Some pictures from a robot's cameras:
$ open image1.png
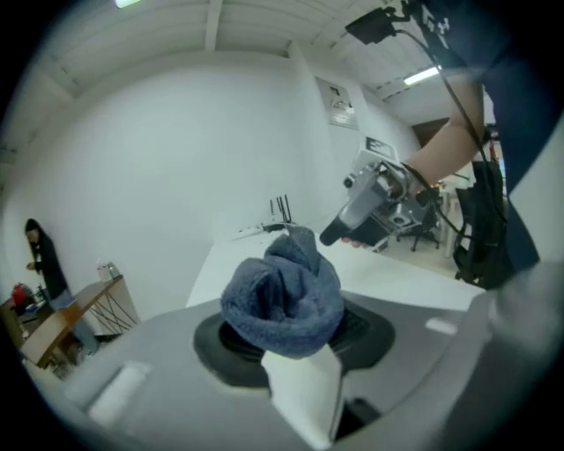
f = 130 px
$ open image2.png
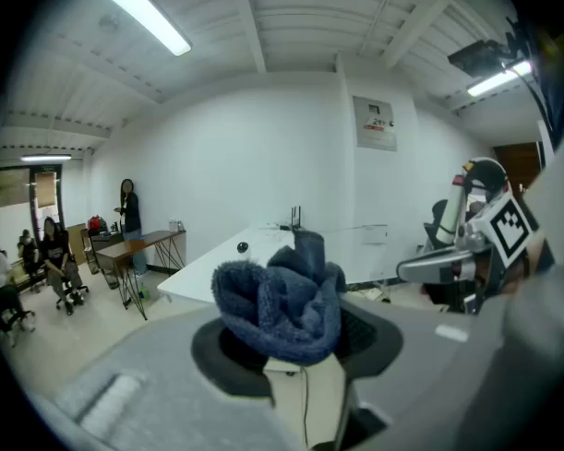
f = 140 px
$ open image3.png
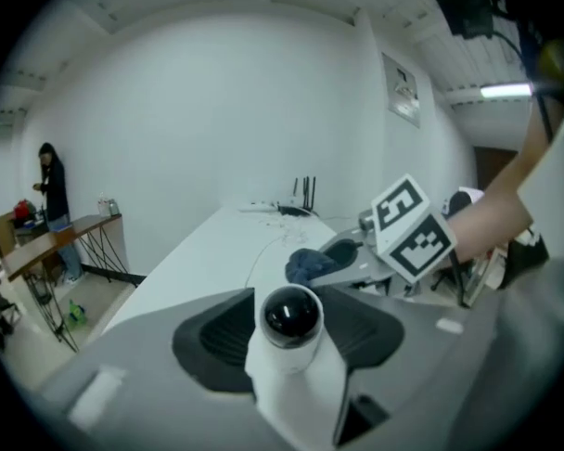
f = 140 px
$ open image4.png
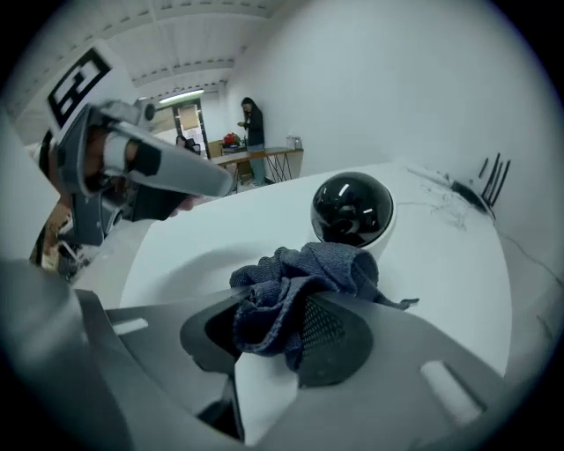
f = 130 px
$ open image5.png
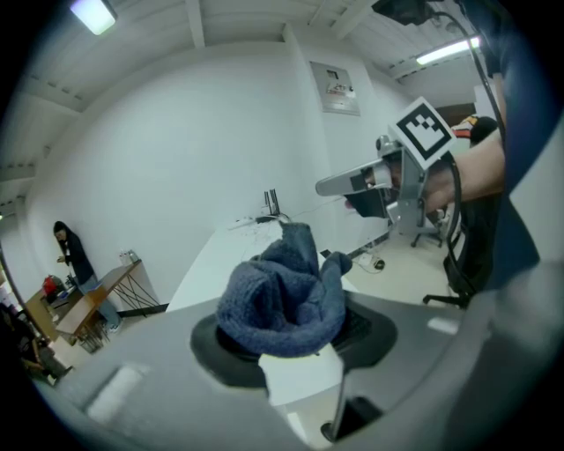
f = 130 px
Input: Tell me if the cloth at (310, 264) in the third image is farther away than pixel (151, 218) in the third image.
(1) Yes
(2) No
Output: 2
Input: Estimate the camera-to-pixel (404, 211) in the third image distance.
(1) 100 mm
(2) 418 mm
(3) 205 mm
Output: 1
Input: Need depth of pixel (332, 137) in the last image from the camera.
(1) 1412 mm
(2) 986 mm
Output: 2
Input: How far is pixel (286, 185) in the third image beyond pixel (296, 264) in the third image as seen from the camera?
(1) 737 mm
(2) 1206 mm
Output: 1
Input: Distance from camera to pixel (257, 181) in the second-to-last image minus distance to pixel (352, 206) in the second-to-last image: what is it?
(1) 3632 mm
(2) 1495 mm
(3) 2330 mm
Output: 3
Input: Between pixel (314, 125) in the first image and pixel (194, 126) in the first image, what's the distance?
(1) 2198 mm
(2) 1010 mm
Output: 2
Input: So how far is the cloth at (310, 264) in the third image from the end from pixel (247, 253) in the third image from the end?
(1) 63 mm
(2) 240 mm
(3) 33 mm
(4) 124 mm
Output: 2
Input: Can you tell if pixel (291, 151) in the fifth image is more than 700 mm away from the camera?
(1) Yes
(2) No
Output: 1
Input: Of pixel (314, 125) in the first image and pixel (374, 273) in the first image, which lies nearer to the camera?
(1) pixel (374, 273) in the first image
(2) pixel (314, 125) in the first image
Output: 1
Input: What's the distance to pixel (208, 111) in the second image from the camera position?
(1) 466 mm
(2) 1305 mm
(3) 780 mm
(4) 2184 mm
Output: 2
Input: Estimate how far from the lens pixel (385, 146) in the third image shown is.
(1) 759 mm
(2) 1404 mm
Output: 1
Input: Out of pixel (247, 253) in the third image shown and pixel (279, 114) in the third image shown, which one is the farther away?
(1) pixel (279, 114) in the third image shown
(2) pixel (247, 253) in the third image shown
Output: 1
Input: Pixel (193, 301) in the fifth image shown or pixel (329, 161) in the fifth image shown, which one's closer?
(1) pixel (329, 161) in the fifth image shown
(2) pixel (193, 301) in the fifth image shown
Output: 2
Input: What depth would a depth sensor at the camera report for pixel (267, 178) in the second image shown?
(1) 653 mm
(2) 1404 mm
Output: 2
